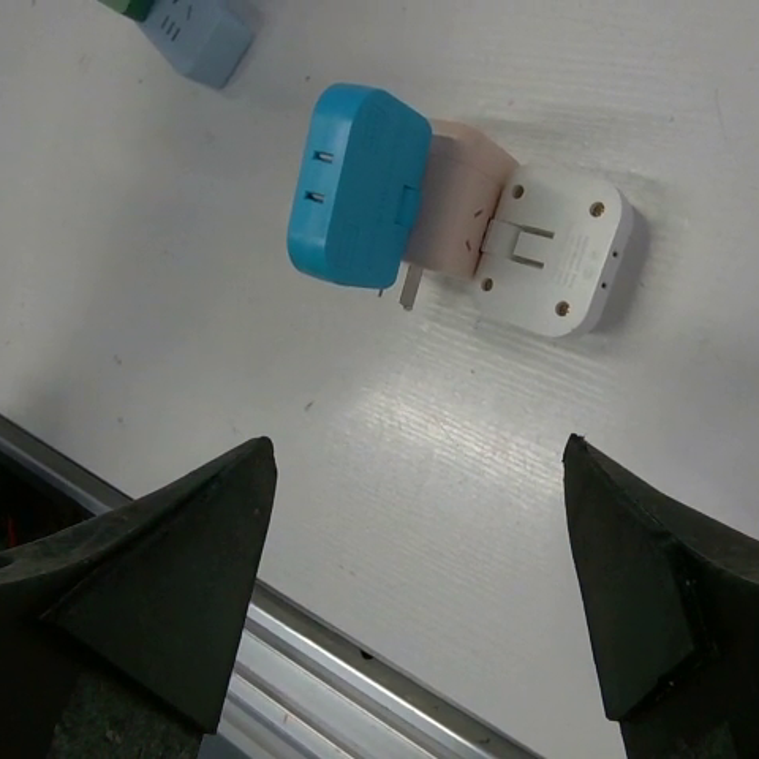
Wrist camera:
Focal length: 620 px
Input: Should the camera swing left or right to carry the plug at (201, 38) away from the centre of the view?
Output: right
Input: Is the plug closest to the left or right edge of the photo?
Output: left
Input: If a torch held at the camera lights two identical objects, which ends up lit more strongly, the blue adapter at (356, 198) or the plug?
Output: the blue adapter
Input: If this photo were turned upside down, which would then appear lower in it: the blue adapter or the plug?
Output: the plug
Input: Which of the blue adapter or the plug has the larger y coordinate if y increases downward in the image?
Output: the blue adapter
Input: If this scene were split into depth-ordered layers for compositing, would the layer for the blue adapter sit below the layer for the plug?
Output: no
